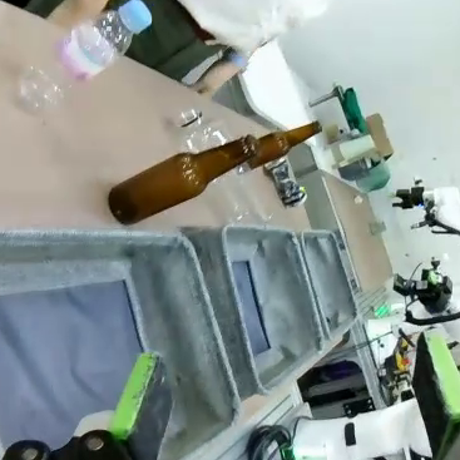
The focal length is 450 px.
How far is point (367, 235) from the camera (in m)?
2.432
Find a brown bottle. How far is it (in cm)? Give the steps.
Location: (177, 179)
Edge pixels: (174, 156), (193, 196)
Span in pixels = sqrt((193 - 174)^2 + (196 - 156)^2) = 44 px
True span: about 5.0 cm
Distance = focal length * true span / span in pixels = 450 * 5.0 / 44 = 51.1 cm
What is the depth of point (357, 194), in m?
2.557
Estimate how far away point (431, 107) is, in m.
3.141
